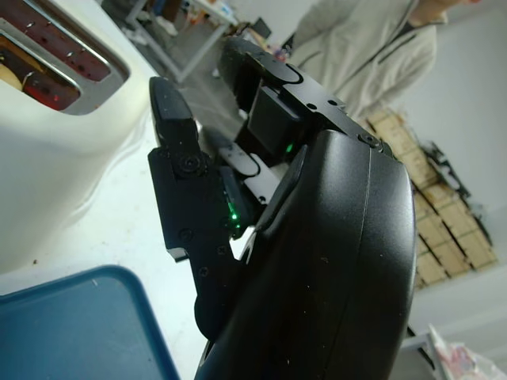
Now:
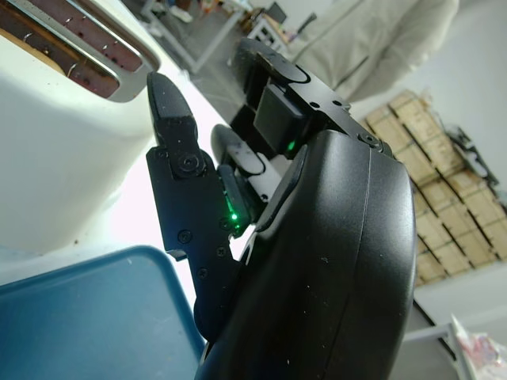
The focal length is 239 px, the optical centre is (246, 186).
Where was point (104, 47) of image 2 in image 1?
[69, 54]
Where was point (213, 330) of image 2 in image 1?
on the gripper
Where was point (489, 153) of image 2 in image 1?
[461, 167]
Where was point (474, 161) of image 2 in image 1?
[448, 175]
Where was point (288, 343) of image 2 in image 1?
on the gripper
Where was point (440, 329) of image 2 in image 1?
[420, 339]
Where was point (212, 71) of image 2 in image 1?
[197, 81]
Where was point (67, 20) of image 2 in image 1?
[29, 25]
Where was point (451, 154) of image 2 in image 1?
[426, 168]
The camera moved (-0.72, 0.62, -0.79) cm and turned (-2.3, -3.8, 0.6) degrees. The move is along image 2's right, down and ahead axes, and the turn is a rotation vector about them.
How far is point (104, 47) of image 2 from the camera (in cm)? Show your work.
Same point in image 1: (69, 54)
Lens distortion: small
Corrected for the turn = (69, 54) rotated by (2.3, 3.8, -0.6) degrees = (87, 49)
Parallax in x = 87 - 104 = -17 px
Pixels from centre = 87 - 246 = -159 px
Depth = (focal length * move right - pixels from centre * move ahead) / parallax = (239 * (-0.72) - (-159) * (-0.79)) / (-17) = (-172.08 - 125.61) / (-17) = -297.69 / (-17) = 17.5 cm
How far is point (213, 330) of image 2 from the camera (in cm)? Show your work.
Same point in image 1: it moves with the camera, so can't triangulate
Depth by eye ≈ 6.5 cm
